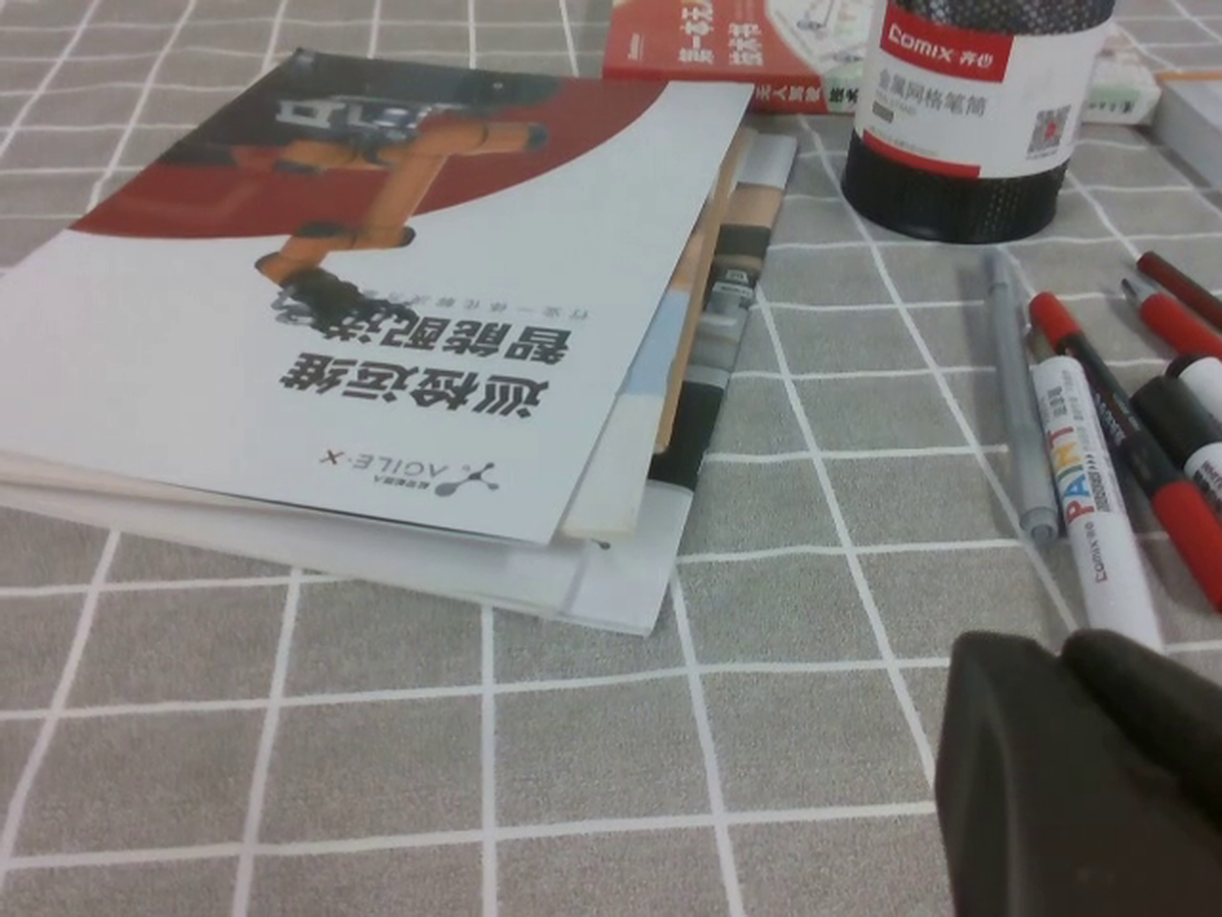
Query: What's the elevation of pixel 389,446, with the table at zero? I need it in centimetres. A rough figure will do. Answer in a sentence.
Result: Pixel 389,446 is 2 cm above the table.
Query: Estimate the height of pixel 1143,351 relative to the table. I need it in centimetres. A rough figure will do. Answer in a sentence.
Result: Measured up from the table, pixel 1143,351 is at 0 cm.
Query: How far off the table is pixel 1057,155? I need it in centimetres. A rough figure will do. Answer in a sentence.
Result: Measured up from the table, pixel 1057,155 is at 3 cm.
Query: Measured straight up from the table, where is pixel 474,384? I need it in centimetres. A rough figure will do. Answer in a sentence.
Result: Relative to the table, the height of pixel 474,384 is 2 cm.
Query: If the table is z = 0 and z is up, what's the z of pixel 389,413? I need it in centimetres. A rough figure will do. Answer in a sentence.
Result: Measured up from the table, pixel 389,413 is at 2 cm.
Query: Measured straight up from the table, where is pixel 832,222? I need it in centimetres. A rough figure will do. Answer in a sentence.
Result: Relative to the table, the height of pixel 832,222 is 0 cm.
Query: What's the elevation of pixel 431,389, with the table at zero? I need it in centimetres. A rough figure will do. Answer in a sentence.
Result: Relative to the table, the height of pixel 431,389 is 2 cm.
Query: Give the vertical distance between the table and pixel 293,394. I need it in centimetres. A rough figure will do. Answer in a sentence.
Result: Relative to the table, the height of pixel 293,394 is 2 cm.
